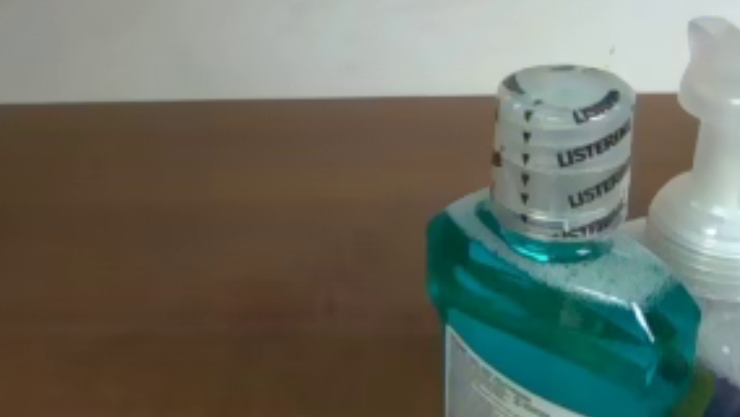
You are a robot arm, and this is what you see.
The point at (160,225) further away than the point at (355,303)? Yes.
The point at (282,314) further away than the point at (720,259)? Yes.
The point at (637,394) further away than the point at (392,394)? No.
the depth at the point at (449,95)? 63.2 cm.
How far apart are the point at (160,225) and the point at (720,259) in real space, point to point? 33.8 cm.
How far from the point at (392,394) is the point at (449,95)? 32.1 cm.
